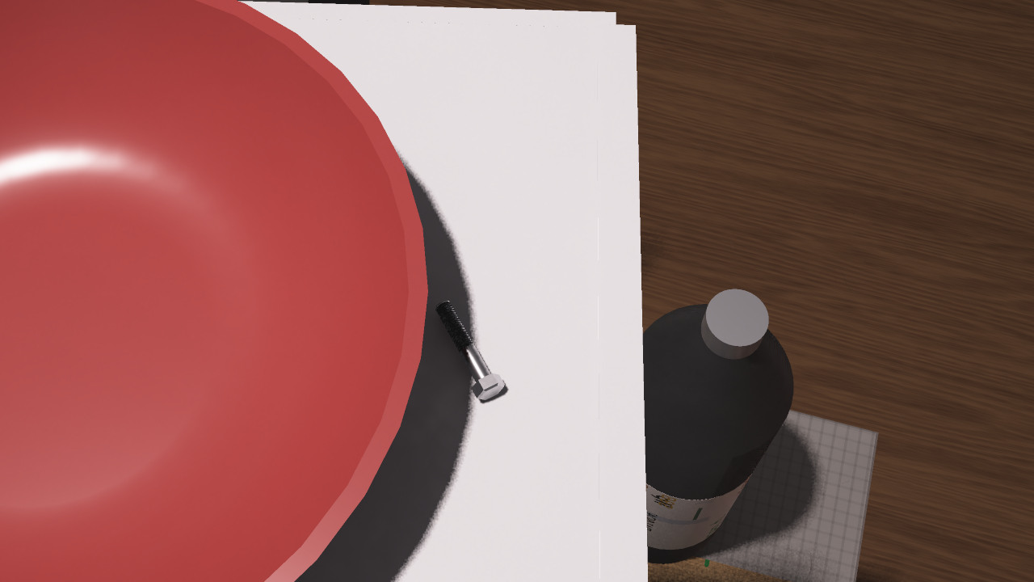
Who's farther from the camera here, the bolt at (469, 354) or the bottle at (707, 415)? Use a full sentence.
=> For the bolt at (469, 354) versus the bottle at (707, 415), the deeper object is the bottle.
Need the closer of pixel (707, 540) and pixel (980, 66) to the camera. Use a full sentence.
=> Checking pixel (707, 540) against pixel (980, 66), the one with less depth is pixel (707, 540).
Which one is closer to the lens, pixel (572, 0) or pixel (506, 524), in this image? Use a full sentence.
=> Measured from the camera, the closer of pixel (572, 0) and pixel (506, 524) is pixel (506, 524).
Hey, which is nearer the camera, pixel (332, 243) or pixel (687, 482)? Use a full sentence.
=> Between pixel (332, 243) and pixel (687, 482), the one closer to the camera is pixel (332, 243).
